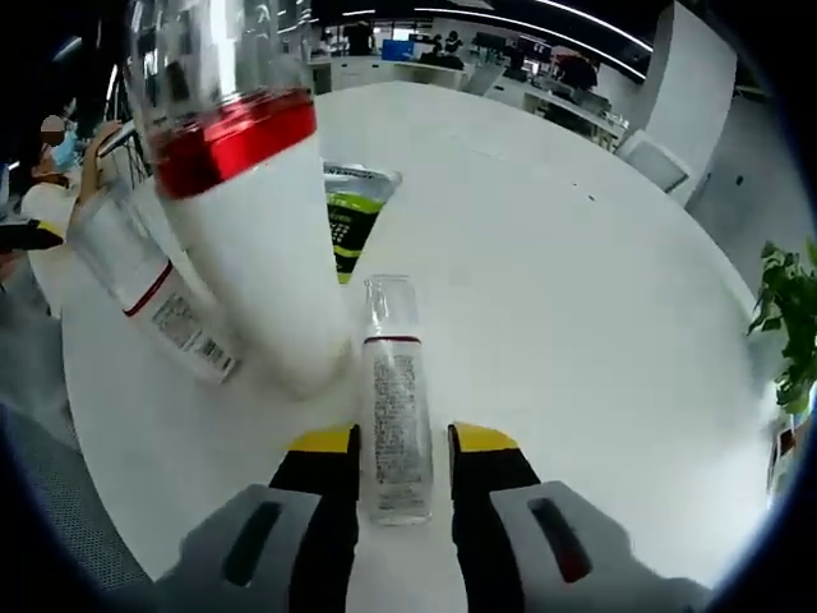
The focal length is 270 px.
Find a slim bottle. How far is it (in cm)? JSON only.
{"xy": [396, 428], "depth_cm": 9.8}
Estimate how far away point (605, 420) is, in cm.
12.9
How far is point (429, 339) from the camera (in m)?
0.158
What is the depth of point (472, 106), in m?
0.545
